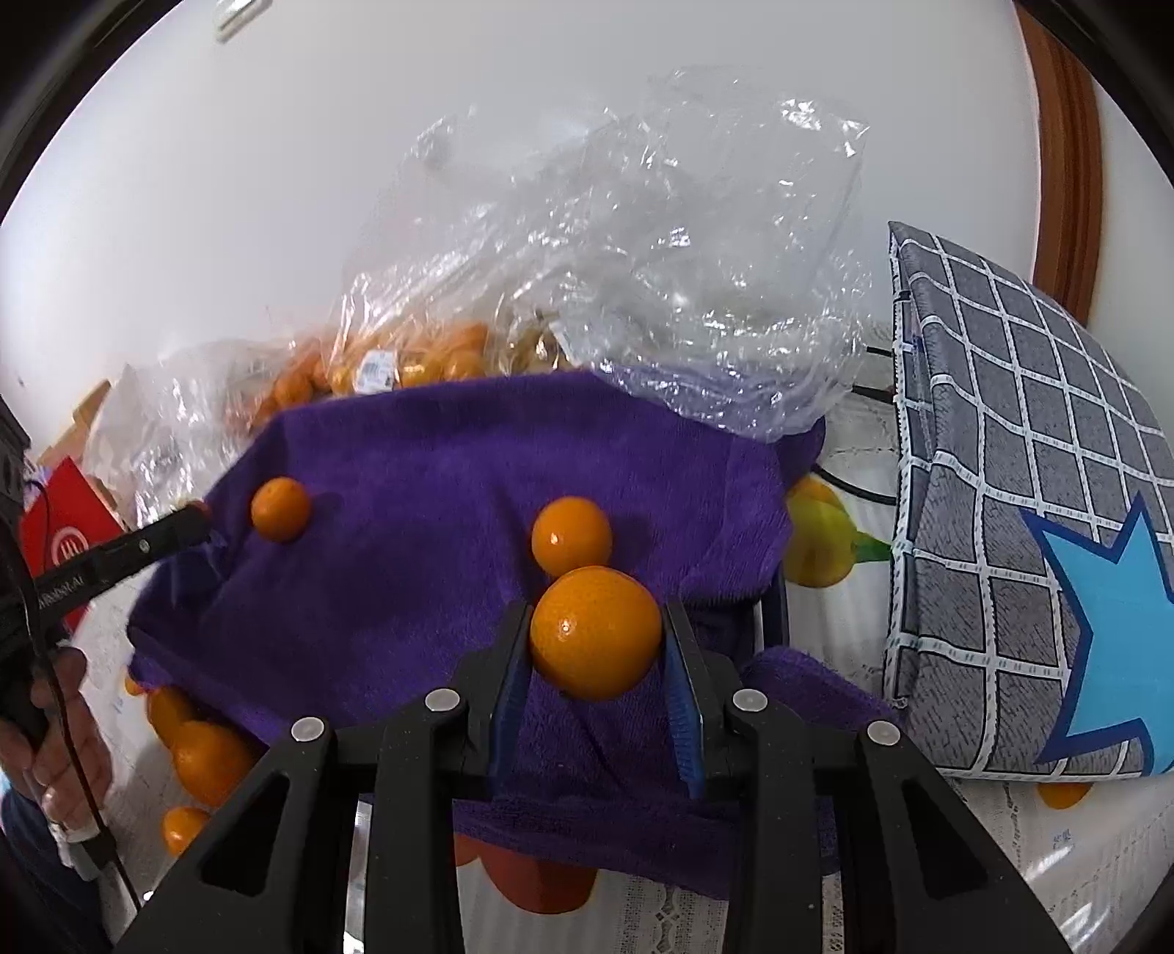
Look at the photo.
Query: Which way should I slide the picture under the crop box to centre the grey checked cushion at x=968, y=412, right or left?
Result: left
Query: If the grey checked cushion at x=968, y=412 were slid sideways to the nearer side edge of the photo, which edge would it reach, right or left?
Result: right
